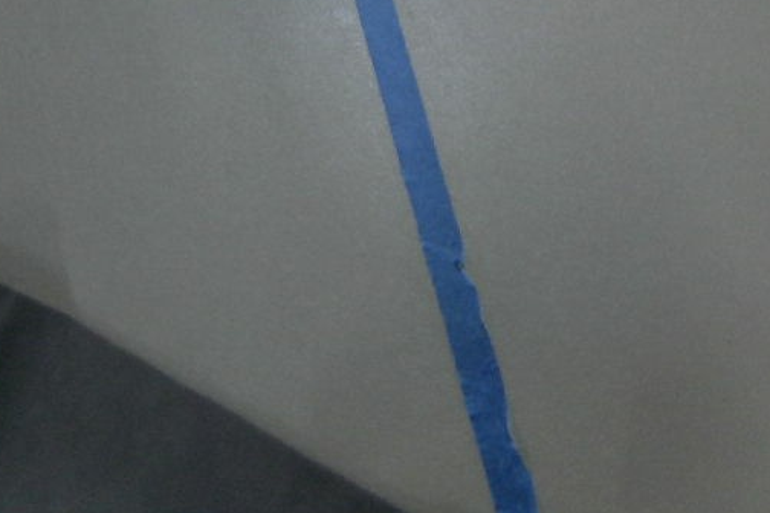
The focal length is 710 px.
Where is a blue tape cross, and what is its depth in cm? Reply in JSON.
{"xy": [511, 484], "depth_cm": 16.7}
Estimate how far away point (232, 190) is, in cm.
18.8
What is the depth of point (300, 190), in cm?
18.7
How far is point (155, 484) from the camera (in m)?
0.172
